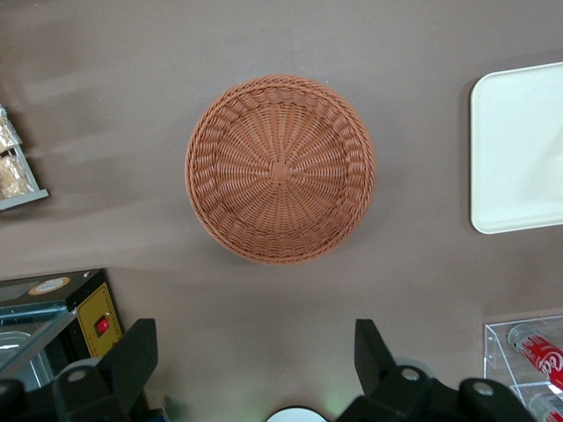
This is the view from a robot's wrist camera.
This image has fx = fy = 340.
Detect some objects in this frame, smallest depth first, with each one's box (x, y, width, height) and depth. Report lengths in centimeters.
1. white plastic tray: [472, 62, 91, 172], 54.7 cm
2. clear plastic snack package: [0, 156, 33, 43], 54.7 cm
3. gray rack: [0, 105, 49, 106], 56.6 cm
4. brown wicker basket: [186, 75, 190, 190], 56.7 cm
5. red Coca-Cola bottle: [508, 324, 55, 65], 62.2 cm
6. clear acrylic box: [484, 316, 79, 90], 67.3 cm

